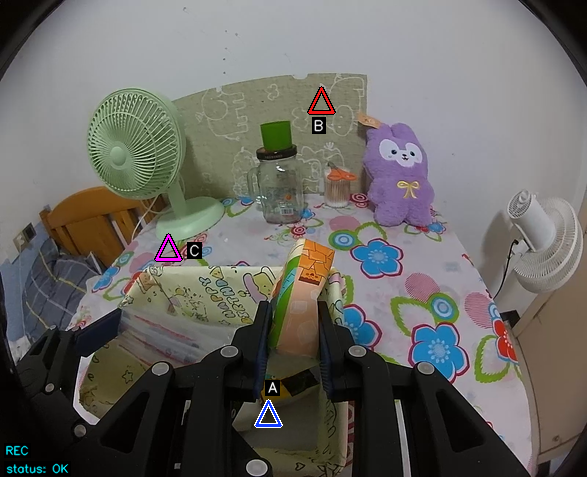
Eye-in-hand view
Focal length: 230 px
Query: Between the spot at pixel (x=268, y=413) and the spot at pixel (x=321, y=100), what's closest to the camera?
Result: the spot at pixel (x=268, y=413)
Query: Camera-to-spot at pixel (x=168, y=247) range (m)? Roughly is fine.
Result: about 0.41m
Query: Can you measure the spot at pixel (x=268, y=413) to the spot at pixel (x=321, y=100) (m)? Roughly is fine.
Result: about 0.52m
